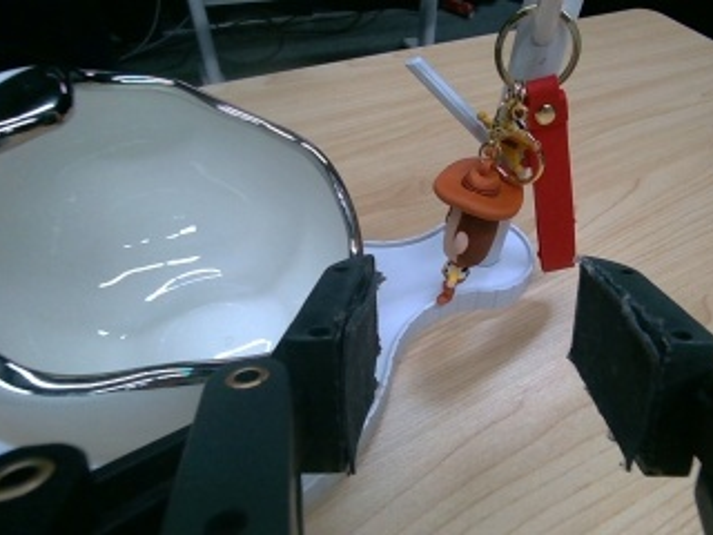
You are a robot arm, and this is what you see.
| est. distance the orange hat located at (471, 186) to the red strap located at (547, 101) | 4.2 cm |
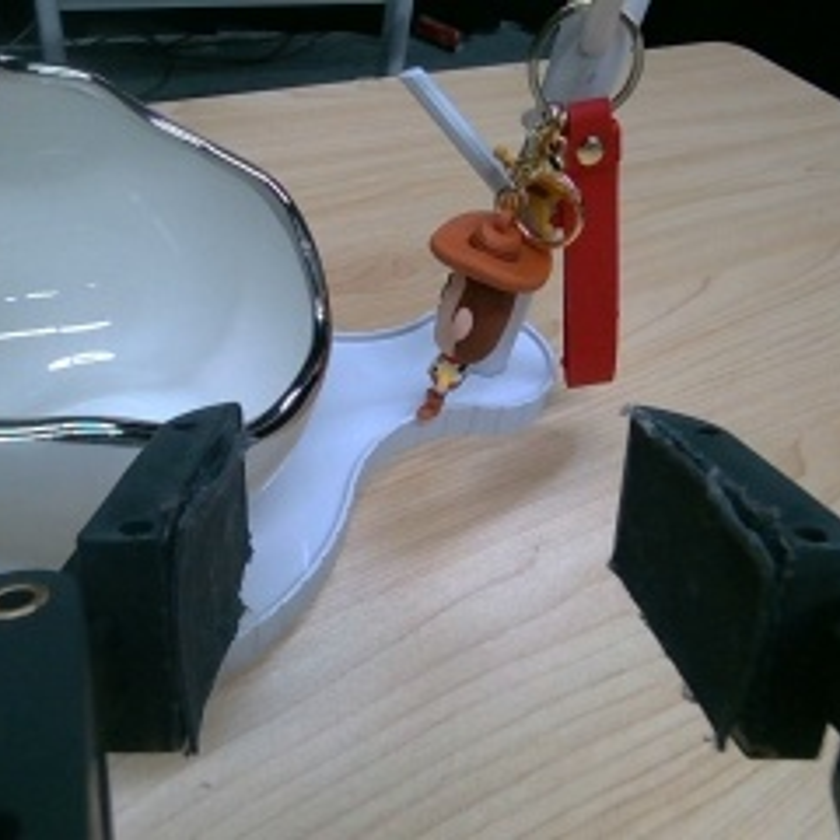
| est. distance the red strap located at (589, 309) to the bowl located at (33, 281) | 17.8 cm |
